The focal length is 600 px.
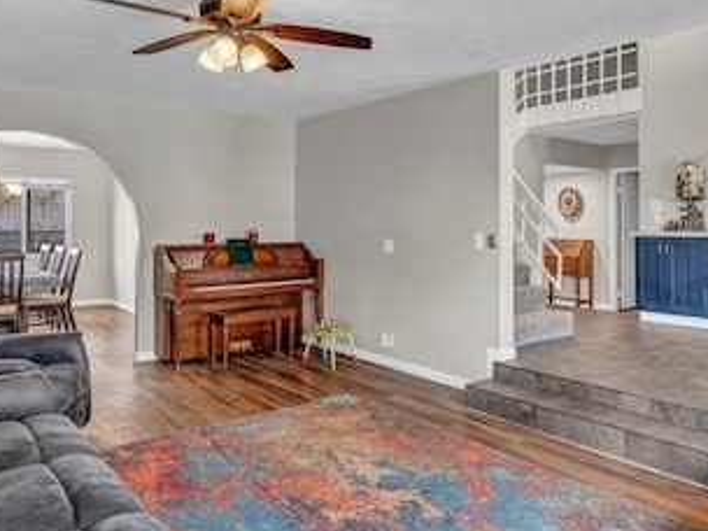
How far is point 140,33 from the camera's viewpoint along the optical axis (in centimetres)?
352

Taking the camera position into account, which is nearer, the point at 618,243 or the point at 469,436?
the point at 469,436

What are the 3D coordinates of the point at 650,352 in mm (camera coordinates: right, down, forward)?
(2416, 690, 4791)

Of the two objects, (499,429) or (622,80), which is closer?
(499,429)

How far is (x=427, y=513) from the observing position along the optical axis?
2.78 metres

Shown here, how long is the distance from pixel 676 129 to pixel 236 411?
528cm

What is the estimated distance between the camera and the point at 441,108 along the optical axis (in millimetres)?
4775

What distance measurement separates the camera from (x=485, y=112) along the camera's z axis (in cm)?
440

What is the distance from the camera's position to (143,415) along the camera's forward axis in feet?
14.1

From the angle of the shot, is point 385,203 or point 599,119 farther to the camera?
point 599,119

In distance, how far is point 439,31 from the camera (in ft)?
11.1

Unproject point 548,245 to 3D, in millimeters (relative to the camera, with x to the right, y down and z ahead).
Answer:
(2652, -291, 7974)

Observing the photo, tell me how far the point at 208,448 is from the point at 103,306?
6.60 m

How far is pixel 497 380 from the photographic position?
4.45m

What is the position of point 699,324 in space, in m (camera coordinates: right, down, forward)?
(3.50, 0.58, 5.92)

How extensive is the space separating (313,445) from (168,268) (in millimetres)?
2685

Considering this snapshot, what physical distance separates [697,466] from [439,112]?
3.06m

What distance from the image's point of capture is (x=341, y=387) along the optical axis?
4.81 m

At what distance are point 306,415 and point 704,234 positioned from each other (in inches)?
172

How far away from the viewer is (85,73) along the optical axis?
4.46 m

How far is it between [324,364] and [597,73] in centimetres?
465

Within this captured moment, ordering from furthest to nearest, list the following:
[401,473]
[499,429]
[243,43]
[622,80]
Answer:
[622,80]
[499,429]
[401,473]
[243,43]

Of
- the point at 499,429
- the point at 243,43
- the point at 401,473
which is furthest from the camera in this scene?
the point at 499,429
